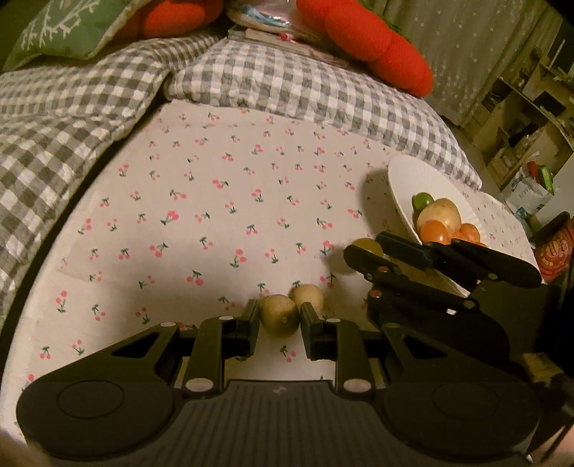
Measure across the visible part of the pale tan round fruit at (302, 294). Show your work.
Actual size: about 2.6 cm
Edges: (290, 291), (323, 300)
Apparent size = sqrt((323 - 290)^2 + (300 - 291)^2) = 34 px
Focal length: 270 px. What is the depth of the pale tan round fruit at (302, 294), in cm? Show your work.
Depth = focal length * actual size / apparent size = 270 * 2.6 / 34 = 20.6 cm
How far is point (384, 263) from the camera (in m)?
0.172
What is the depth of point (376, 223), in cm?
28.9
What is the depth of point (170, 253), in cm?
21.0
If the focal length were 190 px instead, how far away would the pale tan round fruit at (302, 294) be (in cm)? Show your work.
Depth = focal length * actual size / apparent size = 190 * 2.6 / 34 = 14.5 cm
